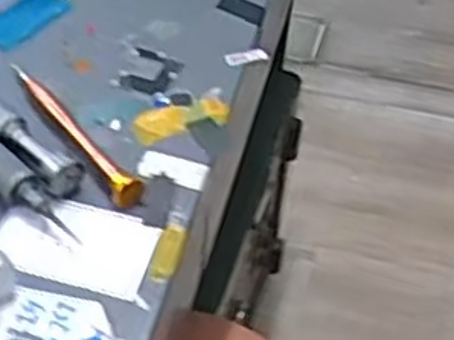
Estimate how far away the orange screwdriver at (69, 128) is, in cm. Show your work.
Edges: (14, 70), (141, 198)
Actual size parallel to the image plane ≈ 7.8 cm
Size in the image = √((141 − 14)² + (198 − 70)²) = 180 px
Focal length ≈ 910 px
Depth = focal length × actual size / size in the image = 910 × 7.8 / 180 = 39.4 cm
